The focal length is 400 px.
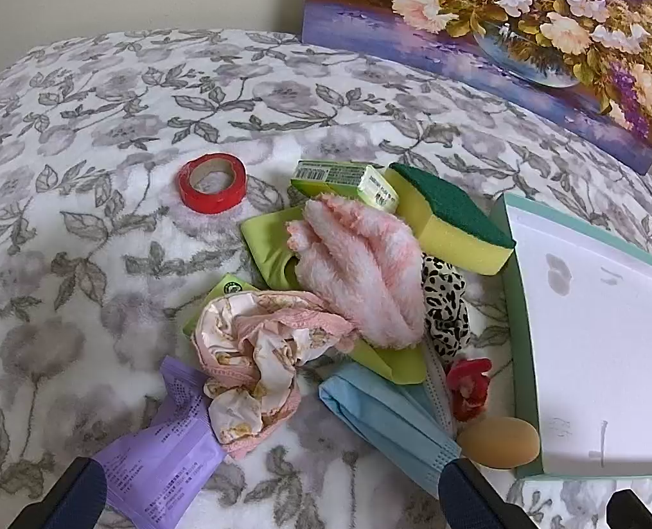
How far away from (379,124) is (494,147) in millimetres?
137

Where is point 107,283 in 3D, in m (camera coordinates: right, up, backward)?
(-0.153, -0.008, -0.249)

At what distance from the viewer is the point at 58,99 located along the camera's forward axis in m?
0.390

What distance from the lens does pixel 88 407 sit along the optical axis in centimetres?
19.7

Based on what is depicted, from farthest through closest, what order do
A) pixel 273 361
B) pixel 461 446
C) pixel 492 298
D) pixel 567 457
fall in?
1. pixel 492 298
2. pixel 567 457
3. pixel 461 446
4. pixel 273 361

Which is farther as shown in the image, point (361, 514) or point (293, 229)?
point (293, 229)

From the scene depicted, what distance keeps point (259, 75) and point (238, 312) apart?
1.151 ft

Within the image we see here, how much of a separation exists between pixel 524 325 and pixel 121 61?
0.564 metres

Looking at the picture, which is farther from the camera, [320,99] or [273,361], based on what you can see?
[320,99]

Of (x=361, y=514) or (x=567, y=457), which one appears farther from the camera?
(x=567, y=457)

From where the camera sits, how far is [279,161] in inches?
13.40

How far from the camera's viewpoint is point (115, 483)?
158mm

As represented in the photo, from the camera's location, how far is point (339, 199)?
254 mm

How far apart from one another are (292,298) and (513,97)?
506 mm

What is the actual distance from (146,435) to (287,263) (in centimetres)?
13.7

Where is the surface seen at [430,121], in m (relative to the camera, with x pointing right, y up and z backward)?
(0.121, 0.167, -0.423)

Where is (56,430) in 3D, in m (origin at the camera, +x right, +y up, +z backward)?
(-0.165, -0.096, -0.184)

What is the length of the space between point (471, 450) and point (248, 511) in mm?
132

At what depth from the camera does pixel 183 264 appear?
10.48 inches

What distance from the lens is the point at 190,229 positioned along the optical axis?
0.936 feet

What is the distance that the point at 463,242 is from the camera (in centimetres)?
24.0

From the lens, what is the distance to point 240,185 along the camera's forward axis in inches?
11.82

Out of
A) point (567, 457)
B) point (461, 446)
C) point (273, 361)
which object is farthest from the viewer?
point (567, 457)
